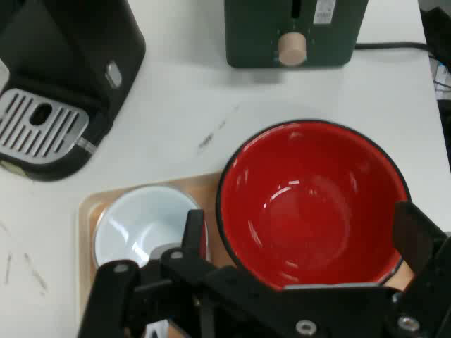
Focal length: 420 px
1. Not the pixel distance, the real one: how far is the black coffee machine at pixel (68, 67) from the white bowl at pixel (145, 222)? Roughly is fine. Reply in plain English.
The distance separating the black coffee machine at pixel (68, 67) and the white bowl at pixel (145, 222) is roughly 158 mm.
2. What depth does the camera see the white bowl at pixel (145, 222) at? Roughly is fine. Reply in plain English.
The estimated depth of the white bowl at pixel (145, 222) from the camera is 396 mm.
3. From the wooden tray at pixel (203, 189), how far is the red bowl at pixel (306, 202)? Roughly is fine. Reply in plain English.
The actual distance between the wooden tray at pixel (203, 189) and the red bowl at pixel (306, 202) is close to 100 mm.
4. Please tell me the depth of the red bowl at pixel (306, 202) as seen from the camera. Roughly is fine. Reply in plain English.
In camera coordinates, the red bowl at pixel (306, 202) has a depth of 396 mm.
